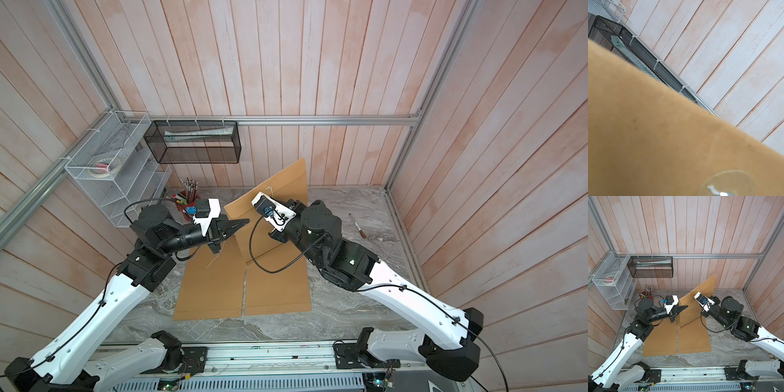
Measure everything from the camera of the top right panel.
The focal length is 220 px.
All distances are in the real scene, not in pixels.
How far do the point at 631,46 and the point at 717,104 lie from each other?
11.85 inches

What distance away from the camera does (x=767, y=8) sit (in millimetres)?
600

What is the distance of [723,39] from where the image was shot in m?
0.637

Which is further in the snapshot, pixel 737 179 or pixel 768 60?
pixel 768 60

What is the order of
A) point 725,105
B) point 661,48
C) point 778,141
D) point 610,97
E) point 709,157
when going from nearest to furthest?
point 610,97, point 709,157, point 778,141, point 725,105, point 661,48

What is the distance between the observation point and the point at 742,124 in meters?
0.615

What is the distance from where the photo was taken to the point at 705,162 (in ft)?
0.269

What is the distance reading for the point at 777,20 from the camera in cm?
59.3

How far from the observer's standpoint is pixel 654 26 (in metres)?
0.710

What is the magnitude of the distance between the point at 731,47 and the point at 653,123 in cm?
58.8

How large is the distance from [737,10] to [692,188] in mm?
605

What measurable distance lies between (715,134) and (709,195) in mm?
25

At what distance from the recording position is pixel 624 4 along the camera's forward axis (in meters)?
0.748

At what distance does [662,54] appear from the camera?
2.299ft

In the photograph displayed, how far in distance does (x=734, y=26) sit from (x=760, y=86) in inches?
6.44

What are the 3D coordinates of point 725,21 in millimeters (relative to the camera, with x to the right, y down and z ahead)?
(99, -187, 636)

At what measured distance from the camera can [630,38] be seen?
67.1 centimetres

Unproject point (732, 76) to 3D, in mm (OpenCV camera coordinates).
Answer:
(120, -50, 627)

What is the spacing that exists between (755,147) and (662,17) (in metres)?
0.668

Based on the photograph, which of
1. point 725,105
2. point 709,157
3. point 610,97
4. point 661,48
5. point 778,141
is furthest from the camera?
point 661,48

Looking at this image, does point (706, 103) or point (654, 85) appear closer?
point (654, 85)

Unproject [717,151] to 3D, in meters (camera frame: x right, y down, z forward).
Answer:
(0.011, 0.019, 0.082)
